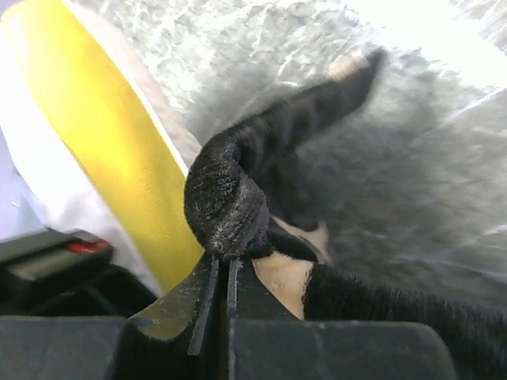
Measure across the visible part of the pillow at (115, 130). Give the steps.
Actual span ≈ 6.7 cm
Opposite edges: (30, 189), (164, 97)
Span in the image = √((164 - 30)² + (189 - 97)²) = 163 px
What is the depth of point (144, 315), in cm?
7.9
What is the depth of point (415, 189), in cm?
25.9
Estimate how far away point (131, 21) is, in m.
0.423
